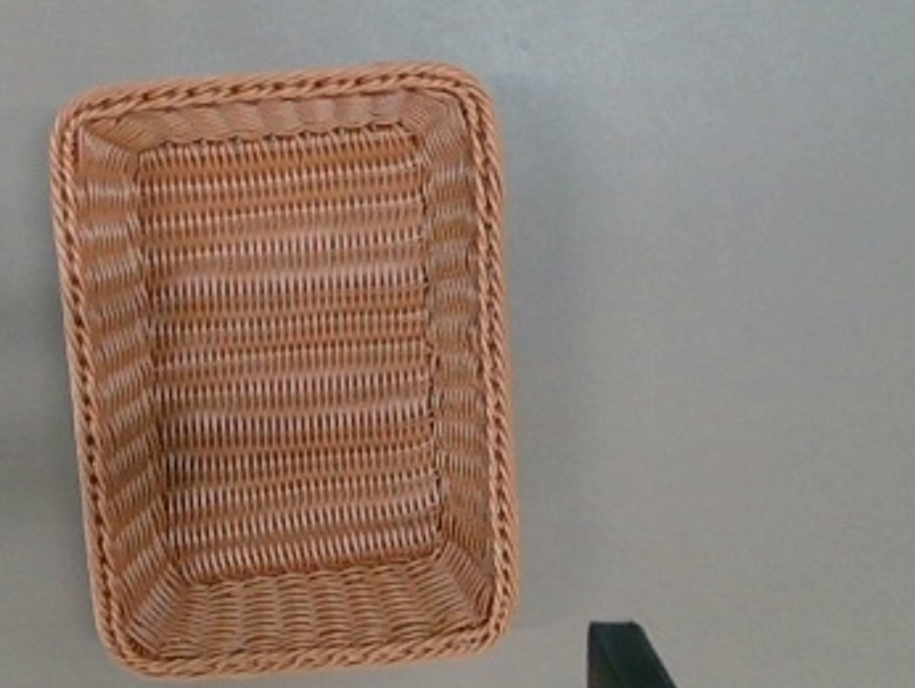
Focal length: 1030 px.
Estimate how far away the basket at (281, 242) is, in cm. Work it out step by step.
Real size ≈ 33.8 cm
Edges: (268, 79), (313, 664)
Size in pixels = √((313 - 268)² + (664 - 79)²) = 587 px
Depth = focal length × real size / size in pixels = 1030 × 33.8 / 587 = 59.3 cm
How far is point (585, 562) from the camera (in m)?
0.65
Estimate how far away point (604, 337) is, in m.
0.63
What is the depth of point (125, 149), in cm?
59.4
